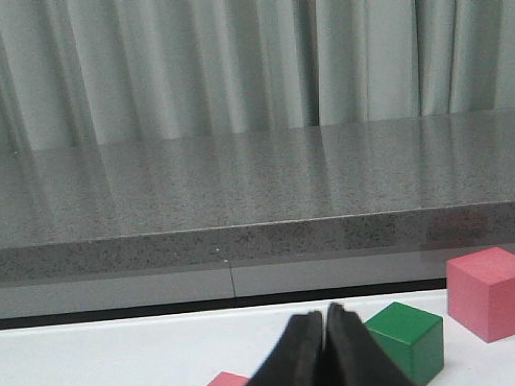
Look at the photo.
Query: If the pink cube located at (x=494, y=286) drifted to the left in the image and the green cube located at (x=409, y=333) didn't move, would the two get closer horizontally? Answer in JSON.
Result: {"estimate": "yes"}
Query: To swap the pink cube located at (x=494, y=286) and the green cube located at (x=409, y=333), which way should someone at the camera slide the pink cube located at (x=494, y=286), left or right? Answer in JSON.
Result: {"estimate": "left"}
